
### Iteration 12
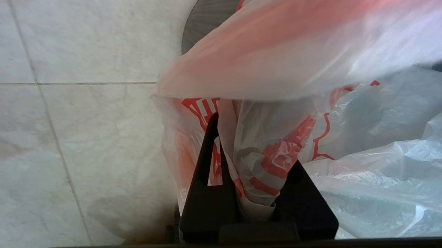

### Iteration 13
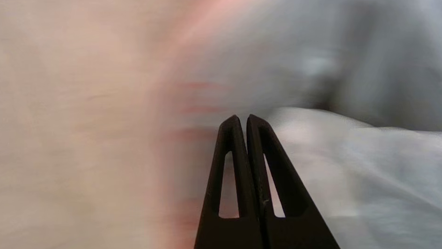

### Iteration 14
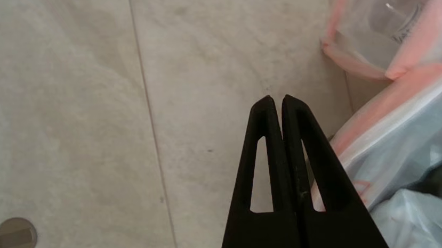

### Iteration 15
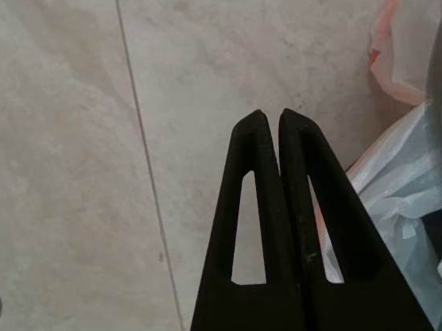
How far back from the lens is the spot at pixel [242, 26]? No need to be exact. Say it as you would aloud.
twenty-four inches
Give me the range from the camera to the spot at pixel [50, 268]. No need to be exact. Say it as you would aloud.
twenty-four inches
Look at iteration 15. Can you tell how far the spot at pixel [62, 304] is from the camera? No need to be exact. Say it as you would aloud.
twenty-four inches
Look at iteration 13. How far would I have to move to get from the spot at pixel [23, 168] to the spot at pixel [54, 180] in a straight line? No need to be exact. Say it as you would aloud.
two inches
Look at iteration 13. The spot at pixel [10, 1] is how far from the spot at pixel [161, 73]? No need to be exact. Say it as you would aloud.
nine inches
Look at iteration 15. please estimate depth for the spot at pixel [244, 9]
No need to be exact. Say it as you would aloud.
twenty-four inches
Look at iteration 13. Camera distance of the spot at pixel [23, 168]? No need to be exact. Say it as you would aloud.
seventeen inches
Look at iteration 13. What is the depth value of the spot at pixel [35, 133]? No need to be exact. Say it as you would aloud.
seventeen inches
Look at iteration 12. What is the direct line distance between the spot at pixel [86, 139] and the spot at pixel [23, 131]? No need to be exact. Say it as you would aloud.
three inches
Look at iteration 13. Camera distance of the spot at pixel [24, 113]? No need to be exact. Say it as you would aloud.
seventeen inches
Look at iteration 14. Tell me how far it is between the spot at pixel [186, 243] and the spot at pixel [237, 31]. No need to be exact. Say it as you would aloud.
thirteen inches
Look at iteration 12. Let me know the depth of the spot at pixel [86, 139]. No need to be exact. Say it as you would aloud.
fifteen inches
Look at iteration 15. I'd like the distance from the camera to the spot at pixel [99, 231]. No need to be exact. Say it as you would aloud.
twenty-four inches
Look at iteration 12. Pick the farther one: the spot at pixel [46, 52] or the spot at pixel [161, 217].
the spot at pixel [161, 217]
